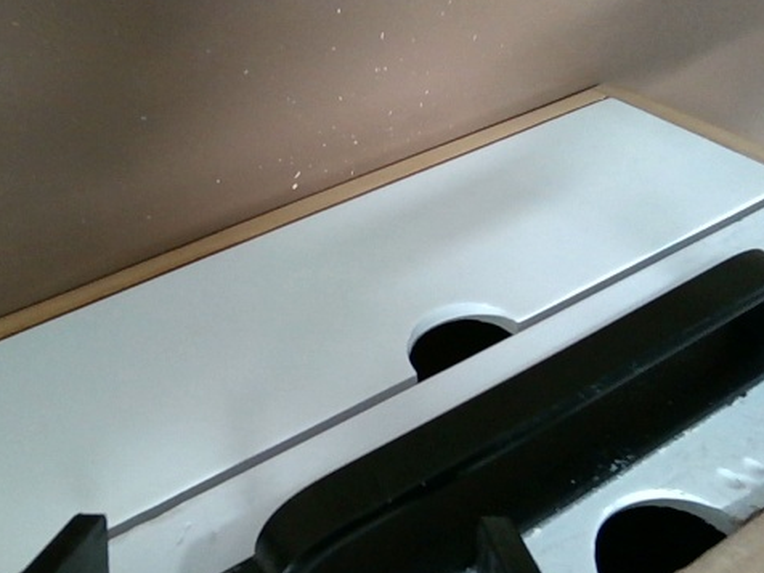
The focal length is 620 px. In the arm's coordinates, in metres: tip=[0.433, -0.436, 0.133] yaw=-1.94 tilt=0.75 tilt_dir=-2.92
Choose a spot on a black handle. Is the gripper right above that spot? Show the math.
Black handle: at (538, 416)
Going straight down, the gripper lands at: (293, 529)
Gap right in the picture ≈ 0.067 m
Gap up in the picture ≈ 0.022 m
Picture right, in the arm's axes = (cos(yaw), sin(yaw)) = (cos(-1.94), sin(-1.94)) = (-0.361, -0.933)
Picture up, in the arm's axes = (-sin(yaw), cos(yaw)) = (0.933, -0.361)
Move = gap right · picture right + gap up · picture up = 0.067 · (-0.361, -0.933) + 0.022 · (0.933, -0.361) = (-0.004, -0.070) m
New position = tip + move = (0.433, -0.436) + (-0.004, -0.070) = (0.429, -0.506) m
Length of the move = √((-0.004)² + (-0.070)²) = 0.070 m
Lined up (within 0.02 m)? 0.070 ≥ 0.02, so no
